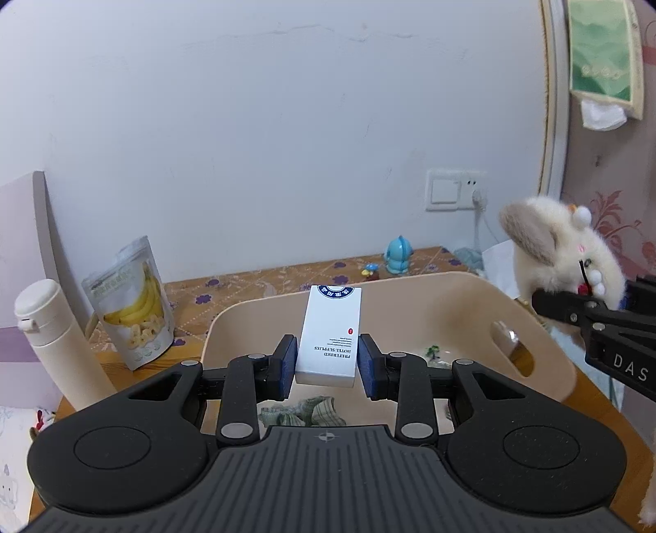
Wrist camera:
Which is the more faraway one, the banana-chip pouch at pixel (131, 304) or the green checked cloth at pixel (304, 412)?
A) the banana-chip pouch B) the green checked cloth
A

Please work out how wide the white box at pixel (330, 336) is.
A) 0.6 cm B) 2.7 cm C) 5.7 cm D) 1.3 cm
B

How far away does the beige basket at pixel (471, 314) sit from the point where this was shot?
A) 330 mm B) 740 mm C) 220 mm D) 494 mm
A

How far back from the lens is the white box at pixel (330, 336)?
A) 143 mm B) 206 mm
A

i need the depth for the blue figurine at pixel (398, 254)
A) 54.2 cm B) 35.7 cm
A

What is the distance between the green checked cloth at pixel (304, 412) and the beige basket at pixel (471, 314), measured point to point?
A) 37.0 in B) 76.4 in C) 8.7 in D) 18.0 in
C

